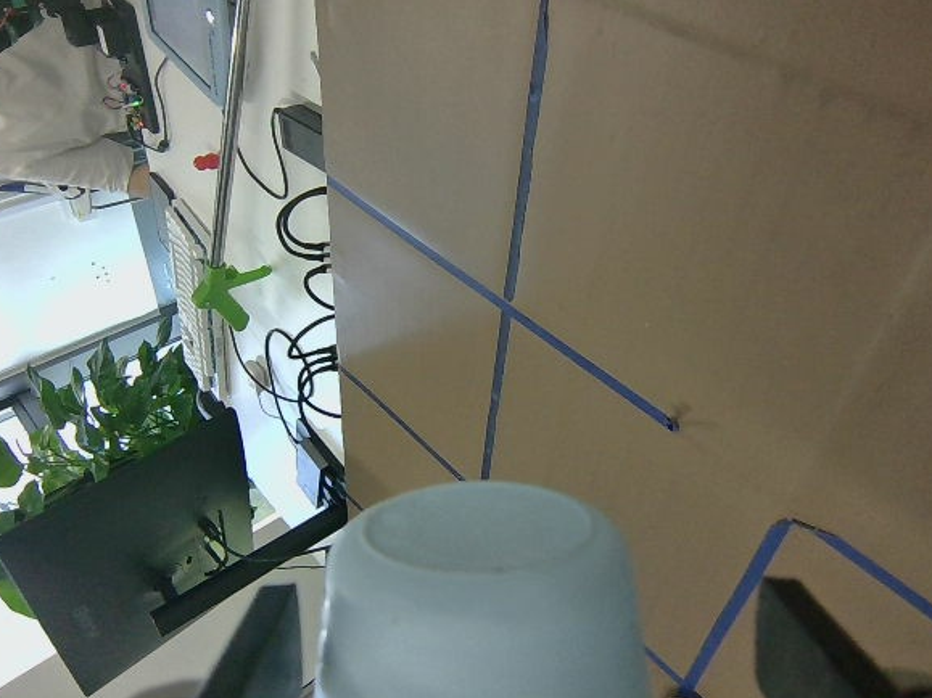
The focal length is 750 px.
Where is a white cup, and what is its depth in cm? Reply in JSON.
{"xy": [482, 597], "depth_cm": 11.9}
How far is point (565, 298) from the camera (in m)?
0.514
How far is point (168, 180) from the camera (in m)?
1.235
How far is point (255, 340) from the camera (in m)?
1.231
